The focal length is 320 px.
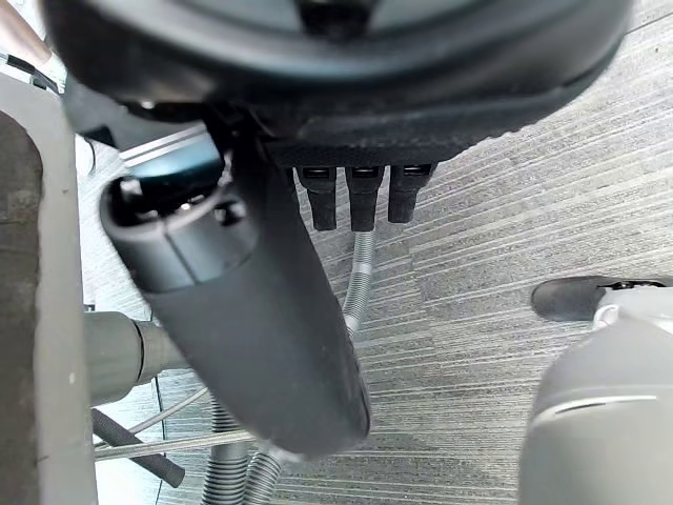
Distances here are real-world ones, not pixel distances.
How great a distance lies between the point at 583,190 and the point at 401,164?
53.8 centimetres

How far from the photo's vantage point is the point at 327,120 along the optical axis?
0.172ft

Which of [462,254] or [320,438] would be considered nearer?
[320,438]

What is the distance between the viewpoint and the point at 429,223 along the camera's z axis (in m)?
0.616

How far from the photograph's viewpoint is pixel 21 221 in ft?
0.595

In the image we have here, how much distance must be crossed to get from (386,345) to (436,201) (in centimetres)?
30.2

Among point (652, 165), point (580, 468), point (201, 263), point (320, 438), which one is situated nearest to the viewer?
point (201, 263)

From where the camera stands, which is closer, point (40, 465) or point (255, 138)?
point (255, 138)

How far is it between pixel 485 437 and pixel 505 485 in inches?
3.16

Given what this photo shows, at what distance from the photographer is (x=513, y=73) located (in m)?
0.045

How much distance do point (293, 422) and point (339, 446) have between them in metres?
0.018

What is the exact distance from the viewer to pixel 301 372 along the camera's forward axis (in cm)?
7.0

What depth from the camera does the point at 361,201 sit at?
0.162 meters

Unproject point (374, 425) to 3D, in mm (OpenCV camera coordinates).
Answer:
(68, 339, 647)

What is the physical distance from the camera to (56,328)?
181 millimetres

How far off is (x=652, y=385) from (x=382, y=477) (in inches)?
24.53

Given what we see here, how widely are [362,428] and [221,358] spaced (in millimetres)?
49

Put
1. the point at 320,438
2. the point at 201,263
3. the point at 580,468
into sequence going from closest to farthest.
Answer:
1. the point at 201,263
2. the point at 320,438
3. the point at 580,468

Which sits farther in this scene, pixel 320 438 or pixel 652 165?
pixel 652 165

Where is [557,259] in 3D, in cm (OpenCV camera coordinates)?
(34.9, 0.1, 51.2)

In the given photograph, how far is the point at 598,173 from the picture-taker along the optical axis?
19.34 inches

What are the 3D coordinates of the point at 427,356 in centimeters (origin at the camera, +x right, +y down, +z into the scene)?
(16.4, 18.6, 60.5)

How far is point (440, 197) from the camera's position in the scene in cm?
60.7
